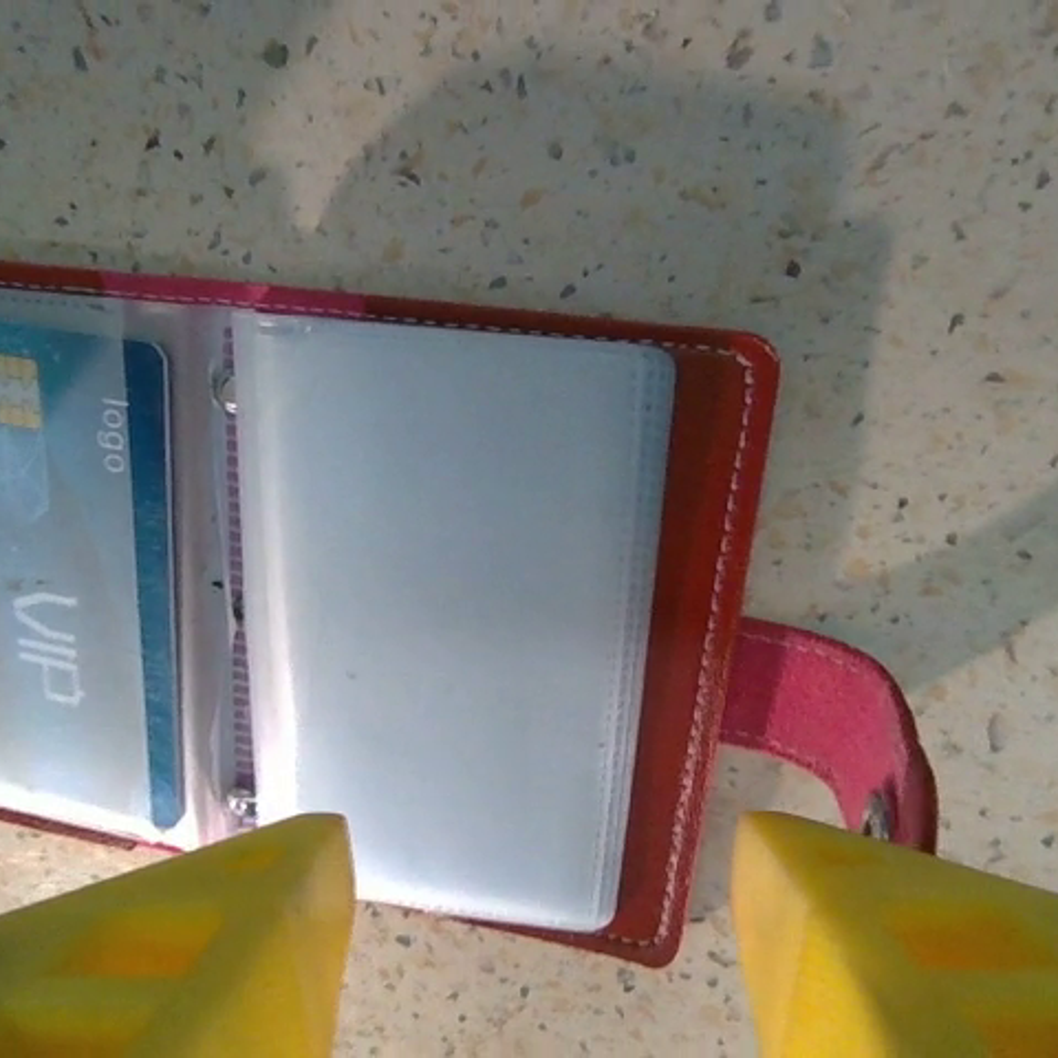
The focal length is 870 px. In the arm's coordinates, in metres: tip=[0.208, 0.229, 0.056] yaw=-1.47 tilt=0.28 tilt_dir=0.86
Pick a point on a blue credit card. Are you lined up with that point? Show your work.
Blue credit card: pixel (29, 552)
Going straight down, the gripper lands at: (588, 708)
Gap right in the image ~ -0.091 m
Gap up in the image ~ 0.020 m
Image right, in the arm's axes = (cos(yaw), sin(yaw)) = (cos(-1.47), sin(-1.47)) = (0.101, -0.995)
Image up, in the arm's axes = (-sin(yaw), cos(yaw)) = (0.995, 0.101)
Move = gap right * image right + gap up * image up = -0.091 * (0.101, -0.995) + 0.020 * (0.995, 0.101) = (0.011, 0.093) m
Target = tip + move = (0.208, 0.229) + (0.011, 0.093) = (0.219, 0.322) m
Distance to move = sqrt(0.011**2 + 0.093**2) = 0.094 m
Lined up (within 0.02 m)? 0.094 >= 0.02, so no
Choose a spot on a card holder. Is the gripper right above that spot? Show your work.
Card holder: pixel (713, 552)
Going straight down, the gripper lands at: (588, 708)
Gap right in the image ~ 0.017 m
Gap up in the image ~ 0.024 m
Image right, in the arm's axes = (cos(yaw), sin(yaw)) = (cos(-1.47), sin(-1.47)) = (0.101, -0.995)
Image up, in the arm's axes = (-sin(yaw), cos(yaw)) = (0.995, 0.101)
Move = gap right * image right + gap up * image up = 0.017 * (0.101, -0.995) + 0.024 * (0.995, 0.101) = (0.026, -0.014) m
Target = tip + move = (0.208, 0.229) + (0.026, -0.014) = (0.234, 0.215) m
Distance to move = sqrt(0.026**2 + (-0.014)**2) = 0.030 m
Lined up (within 0.02 m)? 0.030 >= 0.02, so no
